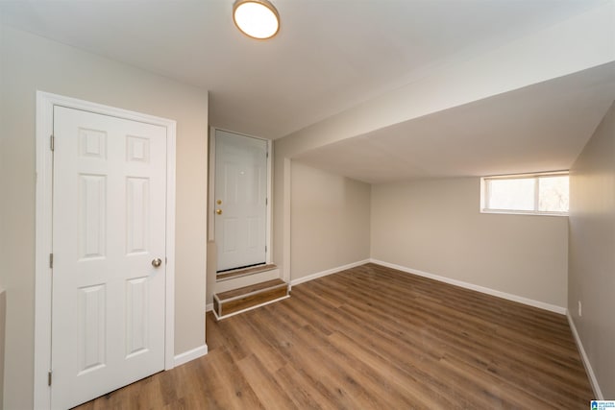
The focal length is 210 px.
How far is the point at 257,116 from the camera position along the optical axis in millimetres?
2543

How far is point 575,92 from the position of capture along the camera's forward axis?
130 centimetres

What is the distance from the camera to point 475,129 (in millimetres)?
1891

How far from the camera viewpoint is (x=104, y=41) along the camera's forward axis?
4.57ft

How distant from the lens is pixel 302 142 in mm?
2965

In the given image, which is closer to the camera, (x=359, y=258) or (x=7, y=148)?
(x=7, y=148)

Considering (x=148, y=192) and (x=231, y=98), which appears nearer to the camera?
(x=148, y=192)

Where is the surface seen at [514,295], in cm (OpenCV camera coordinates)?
(296, 129, 307)

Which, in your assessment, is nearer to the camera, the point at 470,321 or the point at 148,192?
the point at 148,192

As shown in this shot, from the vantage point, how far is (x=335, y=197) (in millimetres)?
4238

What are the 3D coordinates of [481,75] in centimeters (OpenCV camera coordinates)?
(117, -87, 143)

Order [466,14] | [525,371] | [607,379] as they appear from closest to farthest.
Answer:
1. [466,14]
2. [607,379]
3. [525,371]

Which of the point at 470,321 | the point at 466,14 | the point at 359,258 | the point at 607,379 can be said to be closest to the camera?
the point at 466,14

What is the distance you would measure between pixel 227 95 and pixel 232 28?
33.7 inches

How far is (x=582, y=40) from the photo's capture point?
1104mm

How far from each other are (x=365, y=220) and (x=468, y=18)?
393 centimetres

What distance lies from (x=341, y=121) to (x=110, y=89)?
1.98 meters

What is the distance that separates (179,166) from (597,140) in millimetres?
3330

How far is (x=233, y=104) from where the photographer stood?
2.24 meters

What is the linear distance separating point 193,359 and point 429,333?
2.34 metres

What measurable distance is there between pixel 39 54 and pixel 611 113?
11.8 feet

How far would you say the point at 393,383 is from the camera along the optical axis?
1651 mm

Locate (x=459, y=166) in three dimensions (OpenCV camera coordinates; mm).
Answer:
(2086, -526, 2936)
